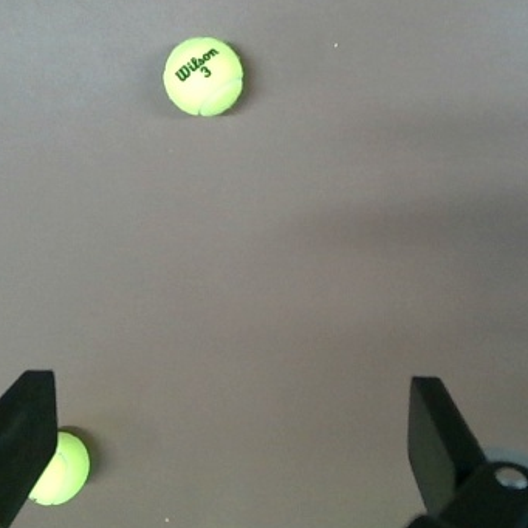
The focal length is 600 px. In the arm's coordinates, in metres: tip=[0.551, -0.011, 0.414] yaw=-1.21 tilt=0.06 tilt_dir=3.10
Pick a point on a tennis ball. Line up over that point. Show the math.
Tennis ball: pixel (202, 75)
Where the gripper would land: (270, 186)
Gap right in the image ≈ -0.054 m
Gap up in the image ≈ 0.105 m
Image right, in the arm's axes = (cos(yaw), sin(yaw)) = (cos(-1.21), sin(-1.21)) = (0.353, -0.936)
Image up, in the arm's axes = (-sin(yaw), cos(yaw)) = (0.936, 0.353)
Move = gap right · image right + gap up · image up = -0.054 · (0.353, -0.936) + 0.105 · (0.936, 0.353) = (0.079, 0.088) m
Target = tip + move = (0.551, -0.011) + (0.079, 0.088) = (0.630, 0.077) m
Length of the move = √(0.079² + 0.088²) = 0.118 m
Lined up already (within 0.02 m)? 0.118 ≥ 0.02, so no
